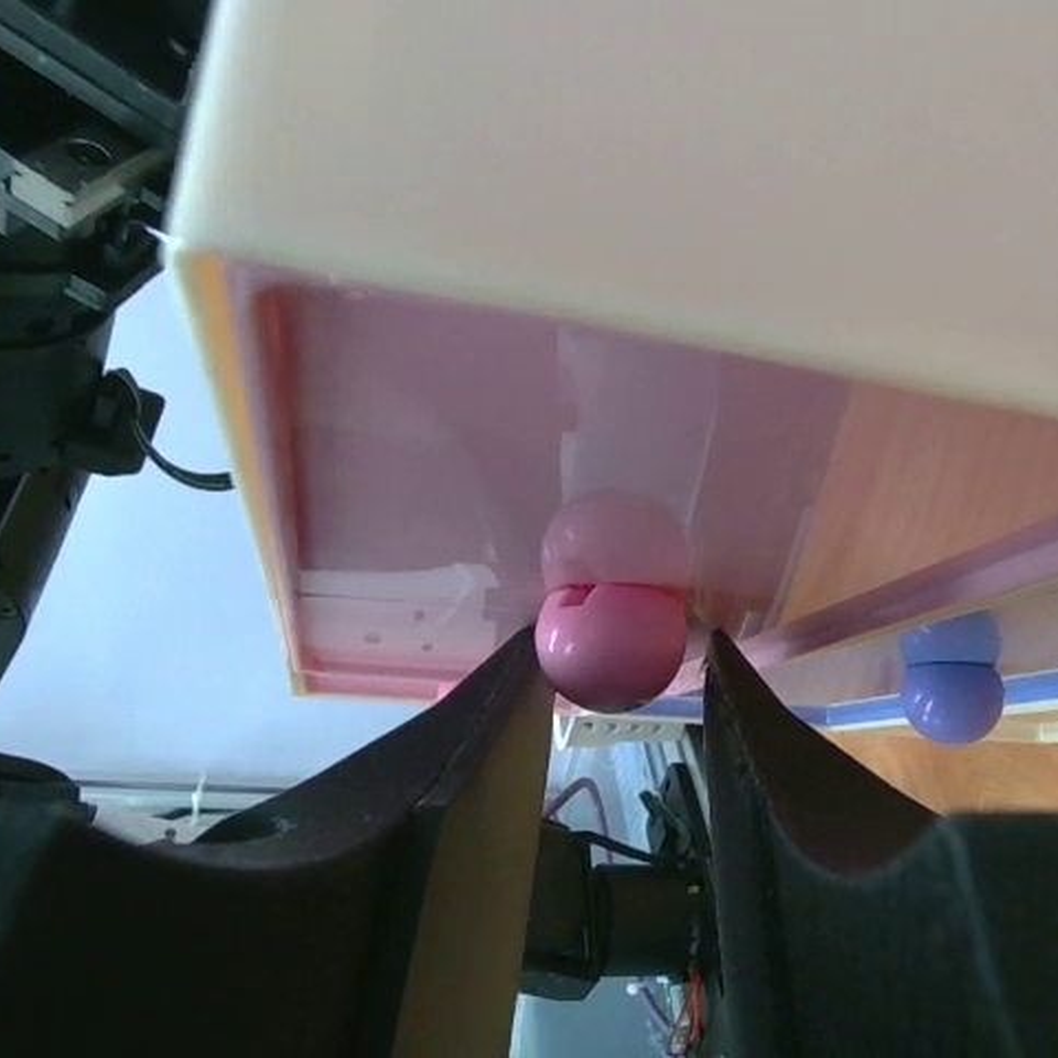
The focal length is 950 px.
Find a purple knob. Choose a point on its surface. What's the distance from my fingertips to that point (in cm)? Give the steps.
Where the fingertips would meet: at (621, 649), depth ≈ 14.9 cm
Purple knob: at (951, 693), depth ≈ 17.6 cm
Ahead = object depth - fingertip depth = 17.6 - 14.9 = 2.7 cm
Right of the fingertips ≈ 6.0 cm
Down from the fingertips ≈ 1.2 cm
Total distance = sqrt(ahead^2 + right^2 + down^2) = sqrt(2.7^2 + 6.0^2 + 1.2^2) = 6.7 cm
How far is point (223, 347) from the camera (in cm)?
6.2
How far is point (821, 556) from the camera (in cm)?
10.5
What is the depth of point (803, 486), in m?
0.09
